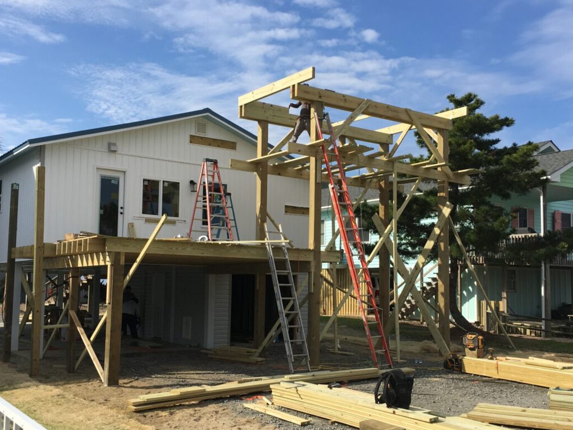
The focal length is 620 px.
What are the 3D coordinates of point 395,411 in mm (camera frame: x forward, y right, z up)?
(8080, 1439, -2609)

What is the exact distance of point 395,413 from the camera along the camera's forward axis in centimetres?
805

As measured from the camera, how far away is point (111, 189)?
56.2 ft

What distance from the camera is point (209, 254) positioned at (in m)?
13.2

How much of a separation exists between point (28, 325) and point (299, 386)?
21.4 meters

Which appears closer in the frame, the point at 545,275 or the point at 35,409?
the point at 35,409

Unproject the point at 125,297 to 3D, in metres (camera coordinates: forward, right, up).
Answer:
(21.76, -5.68, -2.91)

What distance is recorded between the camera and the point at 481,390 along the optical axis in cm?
1190

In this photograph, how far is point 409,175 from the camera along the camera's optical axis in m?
16.6

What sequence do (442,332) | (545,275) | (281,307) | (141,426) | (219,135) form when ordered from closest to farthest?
(141,426) < (281,307) < (442,332) < (219,135) < (545,275)

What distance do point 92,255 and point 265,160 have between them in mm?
5066

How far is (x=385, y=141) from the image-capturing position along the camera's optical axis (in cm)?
1740

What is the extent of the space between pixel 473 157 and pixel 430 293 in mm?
8987

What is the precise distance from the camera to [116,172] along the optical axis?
17.2 metres

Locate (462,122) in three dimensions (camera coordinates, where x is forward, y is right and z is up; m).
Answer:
(20.13, 5.75, 3.01)

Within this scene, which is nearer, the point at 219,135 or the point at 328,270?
the point at 219,135

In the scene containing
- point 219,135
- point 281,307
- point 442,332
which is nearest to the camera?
point 281,307

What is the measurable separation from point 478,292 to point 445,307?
10818mm

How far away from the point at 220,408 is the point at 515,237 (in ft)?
51.5

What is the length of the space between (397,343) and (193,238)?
22.9ft

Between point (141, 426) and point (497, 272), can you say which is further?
point (497, 272)

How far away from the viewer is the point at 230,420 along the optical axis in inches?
358

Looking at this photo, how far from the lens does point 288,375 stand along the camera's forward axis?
40.2 ft
